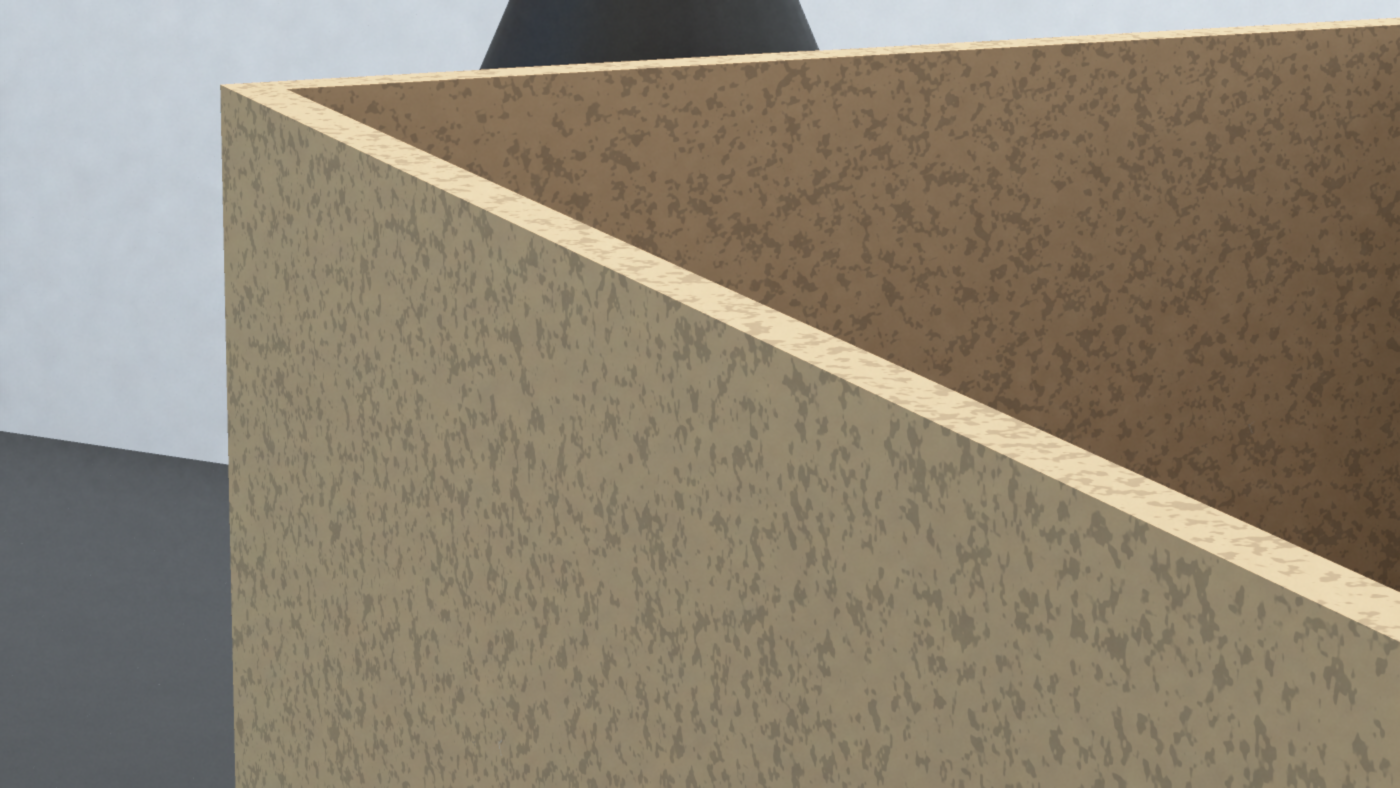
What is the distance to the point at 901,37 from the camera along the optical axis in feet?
12.950

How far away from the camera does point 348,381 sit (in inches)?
17.71

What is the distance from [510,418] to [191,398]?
412.7 centimetres

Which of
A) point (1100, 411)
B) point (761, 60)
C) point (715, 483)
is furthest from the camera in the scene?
point (1100, 411)

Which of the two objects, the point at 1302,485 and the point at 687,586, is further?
the point at 1302,485

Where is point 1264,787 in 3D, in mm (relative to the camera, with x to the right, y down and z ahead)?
(41, 29, 267)

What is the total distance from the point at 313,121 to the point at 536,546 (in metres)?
0.086

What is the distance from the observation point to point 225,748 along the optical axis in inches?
135.80

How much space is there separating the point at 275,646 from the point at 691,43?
11.3 centimetres

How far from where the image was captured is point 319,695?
1.548 feet

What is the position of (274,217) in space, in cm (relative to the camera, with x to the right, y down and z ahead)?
(-5.5, -2.3, 47.1)

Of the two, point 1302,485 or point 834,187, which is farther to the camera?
point 1302,485

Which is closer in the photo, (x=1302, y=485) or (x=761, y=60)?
(x=761, y=60)

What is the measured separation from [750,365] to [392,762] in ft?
0.405

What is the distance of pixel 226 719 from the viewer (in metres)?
3.532

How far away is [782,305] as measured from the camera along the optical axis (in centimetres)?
52.2

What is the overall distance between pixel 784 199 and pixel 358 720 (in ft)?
0.351

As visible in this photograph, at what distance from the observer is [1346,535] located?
573 millimetres

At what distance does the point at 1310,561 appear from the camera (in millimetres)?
269

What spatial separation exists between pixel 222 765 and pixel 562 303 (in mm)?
3070

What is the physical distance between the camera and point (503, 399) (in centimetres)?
40.2

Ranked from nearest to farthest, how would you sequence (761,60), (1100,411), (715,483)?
(715,483) → (761,60) → (1100,411)

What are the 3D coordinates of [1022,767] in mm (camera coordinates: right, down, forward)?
(27, 31, 300)
